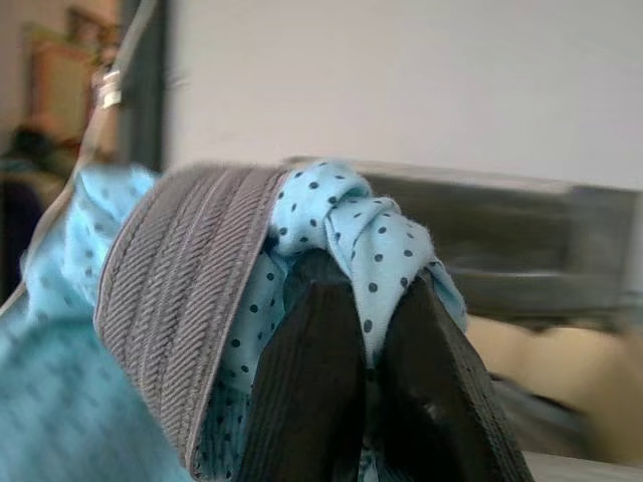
[request] Is it more than 0.1 m from the camera to pixel (406, 276)?
[reply] no
[request] Let me know the depth of the blue cloth at (373, 241). Report lengths in meters. A rough figure will do. Use a full sentence.
[reply] From the lens, the blue cloth at (373, 241) is about 0.08 m away.
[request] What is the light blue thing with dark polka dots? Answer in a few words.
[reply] A piece of spotted fabric
[request] What's the 3D distance pixel (406, 276) to pixel (219, 276), in meters? A rough figure will do. Use a full sentence.
[reply] Measured in 3D, the distance from pixel (406, 276) to pixel (219, 276) is 0.04 m.
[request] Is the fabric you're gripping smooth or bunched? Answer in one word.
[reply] Bunched
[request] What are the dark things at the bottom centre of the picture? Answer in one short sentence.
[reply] They are the black fingers of your gripper.
